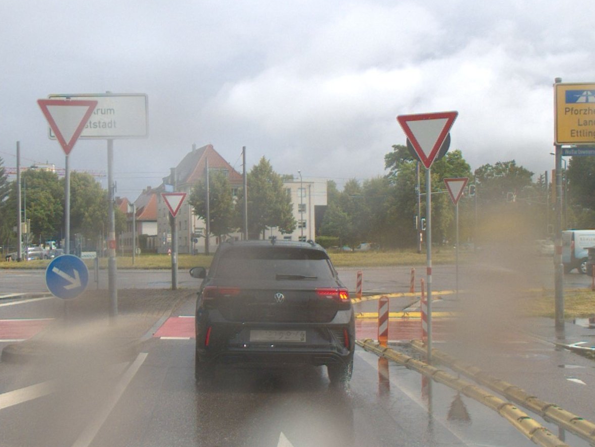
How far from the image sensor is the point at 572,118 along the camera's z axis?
15.7 m

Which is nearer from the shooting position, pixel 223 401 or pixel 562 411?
pixel 562 411

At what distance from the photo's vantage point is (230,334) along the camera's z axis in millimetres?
8318

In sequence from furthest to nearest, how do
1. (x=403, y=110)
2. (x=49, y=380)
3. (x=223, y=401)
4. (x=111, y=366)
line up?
(x=403, y=110)
(x=111, y=366)
(x=49, y=380)
(x=223, y=401)

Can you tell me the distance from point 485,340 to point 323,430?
19.5 feet

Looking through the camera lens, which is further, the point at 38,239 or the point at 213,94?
the point at 213,94

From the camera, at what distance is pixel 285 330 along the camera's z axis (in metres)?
8.33

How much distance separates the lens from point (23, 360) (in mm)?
10325

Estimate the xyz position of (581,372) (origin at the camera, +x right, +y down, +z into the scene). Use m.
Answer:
(3.54, 1.78, 10.46)

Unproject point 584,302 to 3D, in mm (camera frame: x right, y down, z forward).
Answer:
(6892, 1823, 20188)

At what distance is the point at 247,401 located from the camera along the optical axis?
8097 mm

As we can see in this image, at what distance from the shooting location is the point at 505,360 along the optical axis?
11.9 meters

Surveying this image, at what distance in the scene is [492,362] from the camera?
37.6 ft

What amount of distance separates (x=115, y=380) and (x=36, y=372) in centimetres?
216

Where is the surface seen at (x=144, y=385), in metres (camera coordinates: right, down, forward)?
(-1.58, 1.59, 8.26)

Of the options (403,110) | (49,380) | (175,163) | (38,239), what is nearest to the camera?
(49,380)

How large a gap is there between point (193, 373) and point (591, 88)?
10.7 m

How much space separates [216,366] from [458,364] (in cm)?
348

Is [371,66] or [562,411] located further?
[371,66]

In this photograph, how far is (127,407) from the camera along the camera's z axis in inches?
294

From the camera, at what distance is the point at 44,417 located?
6.91 metres

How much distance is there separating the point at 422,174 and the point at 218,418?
5.08 metres

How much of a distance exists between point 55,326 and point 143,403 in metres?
8.32
